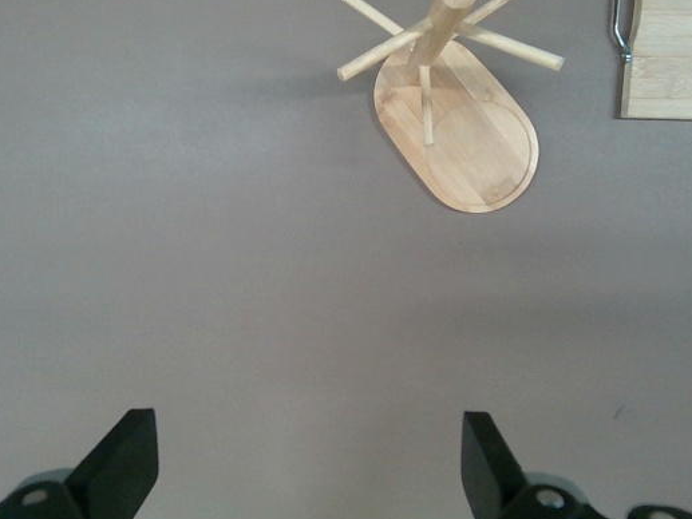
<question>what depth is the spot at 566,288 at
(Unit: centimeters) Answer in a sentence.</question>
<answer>The spot at 566,288 has a depth from the camera of 62.7 cm.</answer>
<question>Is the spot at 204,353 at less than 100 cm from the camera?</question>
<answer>yes</answer>
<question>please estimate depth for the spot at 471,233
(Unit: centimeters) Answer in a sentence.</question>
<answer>The spot at 471,233 is at a depth of 62.0 cm.</answer>
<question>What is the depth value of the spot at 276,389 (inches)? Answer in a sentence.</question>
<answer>Relative to the camera, the spot at 276,389 sits at a depth of 25.9 in.</answer>
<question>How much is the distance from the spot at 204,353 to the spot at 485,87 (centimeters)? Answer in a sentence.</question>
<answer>The spot at 204,353 and the spot at 485,87 sit about 46.5 cm from each other.</answer>
